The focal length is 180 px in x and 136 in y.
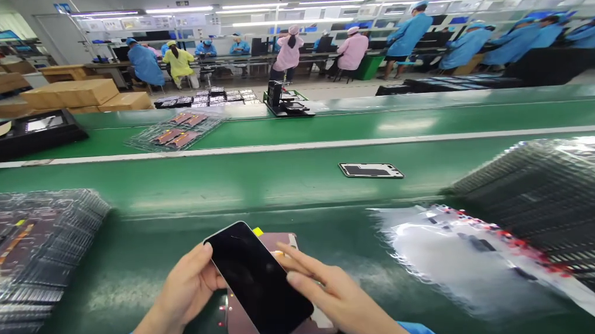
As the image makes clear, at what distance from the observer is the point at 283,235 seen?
1.411ft

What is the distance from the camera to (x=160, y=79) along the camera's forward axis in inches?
106.16

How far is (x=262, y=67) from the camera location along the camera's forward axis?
4.326m

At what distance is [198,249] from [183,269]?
0.110 feet

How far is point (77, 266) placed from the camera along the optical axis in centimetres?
25.8

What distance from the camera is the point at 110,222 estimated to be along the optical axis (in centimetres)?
34.3

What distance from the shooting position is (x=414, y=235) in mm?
497

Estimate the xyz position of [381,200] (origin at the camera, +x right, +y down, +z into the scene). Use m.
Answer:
(0.196, 0.109, 0.596)

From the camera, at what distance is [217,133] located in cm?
73.3

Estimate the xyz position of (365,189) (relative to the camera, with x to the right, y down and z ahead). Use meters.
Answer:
(0.167, 0.078, 0.614)

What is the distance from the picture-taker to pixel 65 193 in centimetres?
26.9

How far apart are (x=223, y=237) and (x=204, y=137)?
529 mm

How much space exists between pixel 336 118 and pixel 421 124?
0.416m

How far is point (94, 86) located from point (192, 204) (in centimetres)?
204.8

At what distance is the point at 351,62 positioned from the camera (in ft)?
13.128

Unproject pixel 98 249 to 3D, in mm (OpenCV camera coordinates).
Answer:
(-413, 245, 298)

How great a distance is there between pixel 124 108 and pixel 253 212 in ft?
6.360

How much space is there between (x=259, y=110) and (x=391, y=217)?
83.0 centimetres

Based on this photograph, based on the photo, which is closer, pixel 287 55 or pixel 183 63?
pixel 183 63
